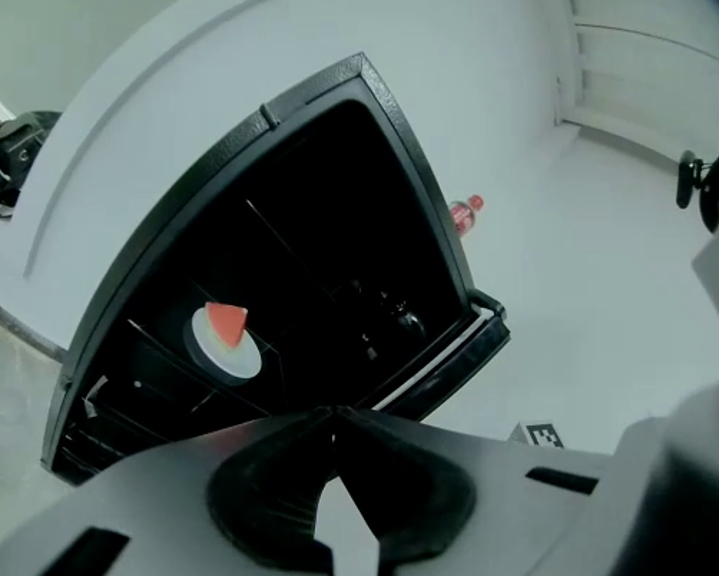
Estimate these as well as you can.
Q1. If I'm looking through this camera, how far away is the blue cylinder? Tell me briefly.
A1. I'd need a view that shows the blue cylinder, and this one doesn't.

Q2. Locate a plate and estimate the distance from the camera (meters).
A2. (x=224, y=347), 0.312 metres

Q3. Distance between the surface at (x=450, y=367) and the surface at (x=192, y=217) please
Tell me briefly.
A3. My estimate is 0.366 metres.

